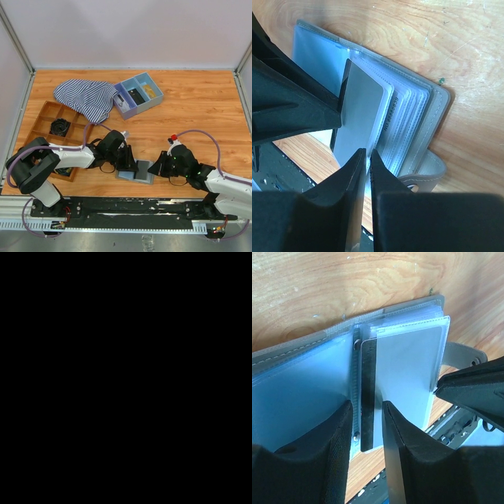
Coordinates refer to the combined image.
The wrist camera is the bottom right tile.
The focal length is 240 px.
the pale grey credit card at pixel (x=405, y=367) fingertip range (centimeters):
3
